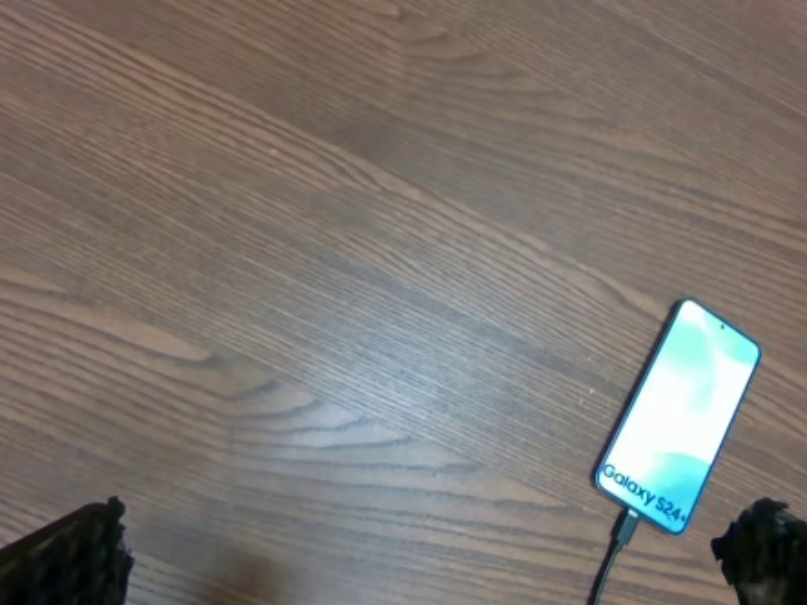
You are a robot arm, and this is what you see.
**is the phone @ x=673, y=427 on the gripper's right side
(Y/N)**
Y

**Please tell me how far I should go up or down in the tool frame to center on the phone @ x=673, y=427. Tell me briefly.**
Move the gripper 17.4 cm down.

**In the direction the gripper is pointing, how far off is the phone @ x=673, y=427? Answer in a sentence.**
The along-axis distance from the fingertips to the phone @ x=673, y=427 works out to 27.4 cm.

